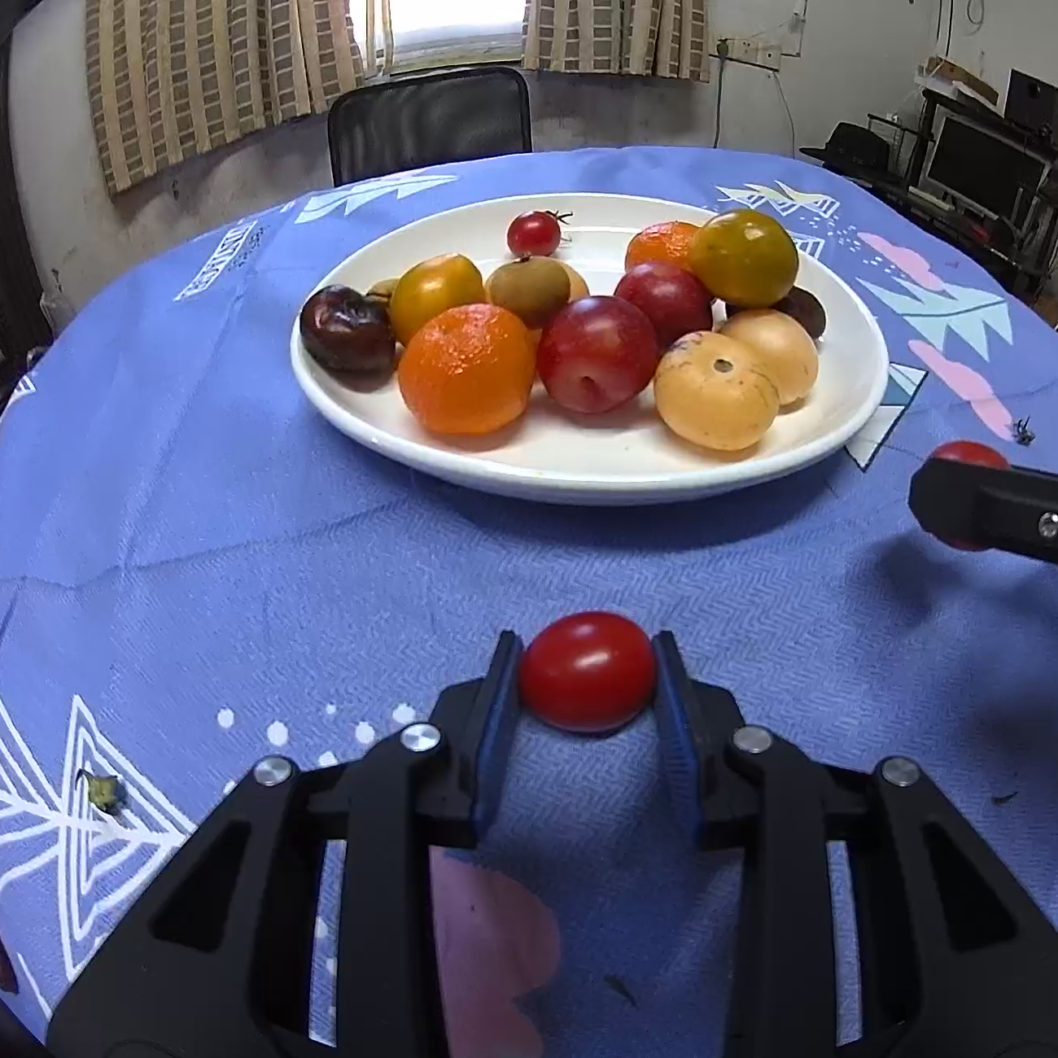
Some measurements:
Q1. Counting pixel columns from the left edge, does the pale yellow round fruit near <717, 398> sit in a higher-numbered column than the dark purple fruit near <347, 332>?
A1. yes

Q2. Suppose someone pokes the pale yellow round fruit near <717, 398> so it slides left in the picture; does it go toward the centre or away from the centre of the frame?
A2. toward the centre

